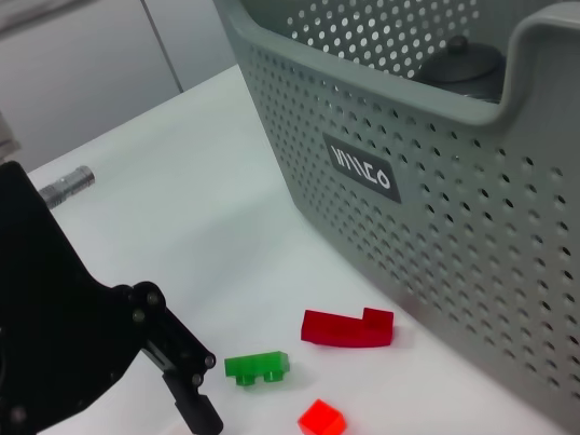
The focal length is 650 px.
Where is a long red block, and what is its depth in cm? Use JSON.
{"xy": [329, 329], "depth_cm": 34.9}
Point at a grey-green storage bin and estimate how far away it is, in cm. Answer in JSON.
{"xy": [458, 216], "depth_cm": 24.5}
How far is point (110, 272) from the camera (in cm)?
48.3
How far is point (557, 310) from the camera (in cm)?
22.6
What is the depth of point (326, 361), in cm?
34.7
